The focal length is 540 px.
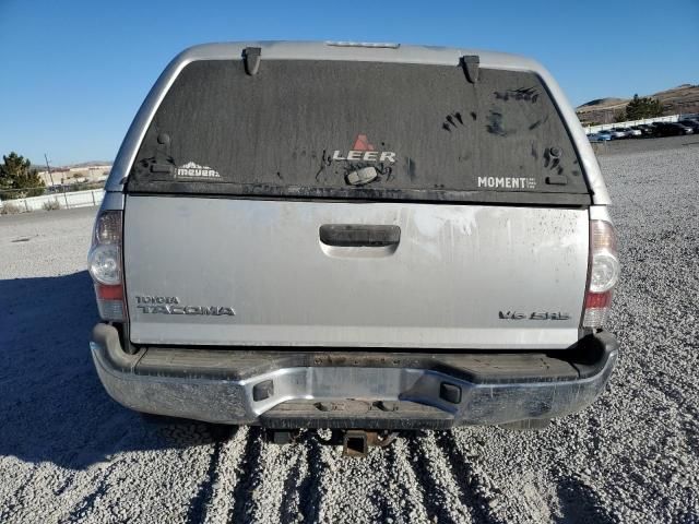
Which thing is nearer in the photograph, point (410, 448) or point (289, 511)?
point (289, 511)

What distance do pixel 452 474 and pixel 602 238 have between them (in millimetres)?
1511

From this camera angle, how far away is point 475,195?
250cm

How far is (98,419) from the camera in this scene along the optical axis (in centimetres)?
376

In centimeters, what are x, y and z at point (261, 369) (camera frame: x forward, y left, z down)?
(246, 40, 49)

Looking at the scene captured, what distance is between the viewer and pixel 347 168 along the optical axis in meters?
2.56

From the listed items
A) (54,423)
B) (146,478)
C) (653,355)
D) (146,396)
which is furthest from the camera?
(653,355)

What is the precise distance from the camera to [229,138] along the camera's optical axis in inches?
102

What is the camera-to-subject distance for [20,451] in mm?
3377

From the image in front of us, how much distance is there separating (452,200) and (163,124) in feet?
4.73

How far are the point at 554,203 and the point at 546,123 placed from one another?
45 cm

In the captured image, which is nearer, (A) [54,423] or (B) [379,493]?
(B) [379,493]

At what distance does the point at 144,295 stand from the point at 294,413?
887 millimetres

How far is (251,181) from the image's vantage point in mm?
2504

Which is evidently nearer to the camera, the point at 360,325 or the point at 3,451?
the point at 360,325

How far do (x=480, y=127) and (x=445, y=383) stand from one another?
1256 millimetres

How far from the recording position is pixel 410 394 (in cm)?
258

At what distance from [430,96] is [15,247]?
43.7 feet

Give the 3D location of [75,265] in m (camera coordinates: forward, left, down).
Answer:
(9.50, 4.81, 0.07)

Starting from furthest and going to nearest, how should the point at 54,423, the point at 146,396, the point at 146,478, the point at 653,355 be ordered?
the point at 653,355 → the point at 54,423 → the point at 146,478 → the point at 146,396

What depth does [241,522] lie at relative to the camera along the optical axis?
104 inches

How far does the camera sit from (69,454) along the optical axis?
3.33 meters

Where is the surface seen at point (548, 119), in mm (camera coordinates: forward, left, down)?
(2705, -998, -714)
